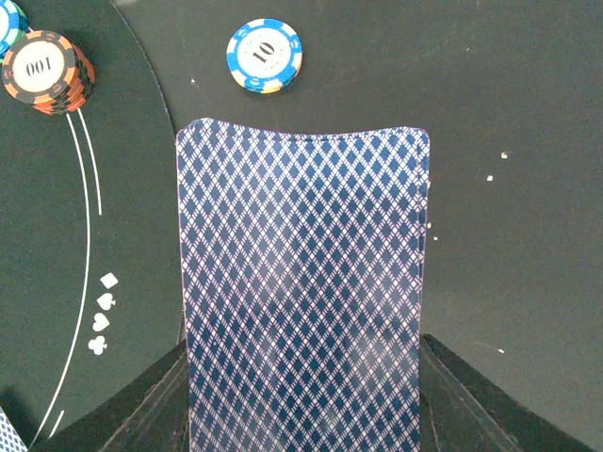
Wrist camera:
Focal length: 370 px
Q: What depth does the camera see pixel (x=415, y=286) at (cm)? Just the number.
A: 8.3
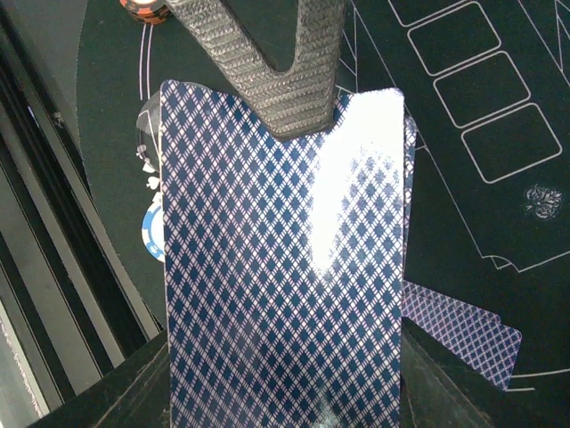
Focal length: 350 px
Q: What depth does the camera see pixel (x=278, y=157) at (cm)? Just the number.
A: 7.9
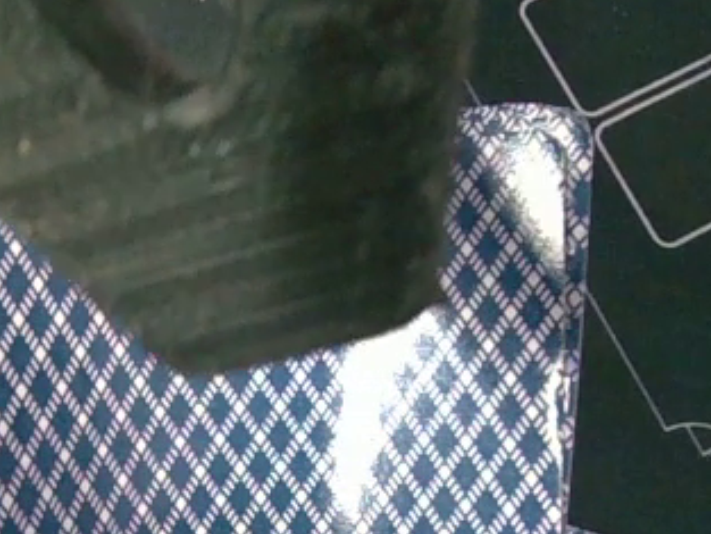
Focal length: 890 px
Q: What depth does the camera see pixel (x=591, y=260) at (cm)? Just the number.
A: 21.0
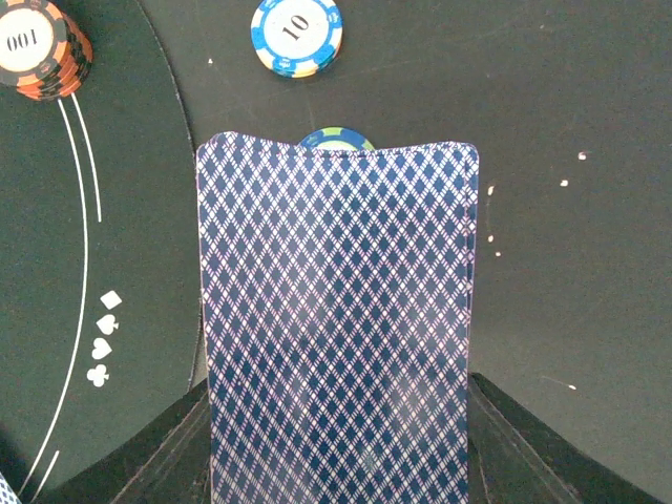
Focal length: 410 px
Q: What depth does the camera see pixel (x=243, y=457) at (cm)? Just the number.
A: 8.2
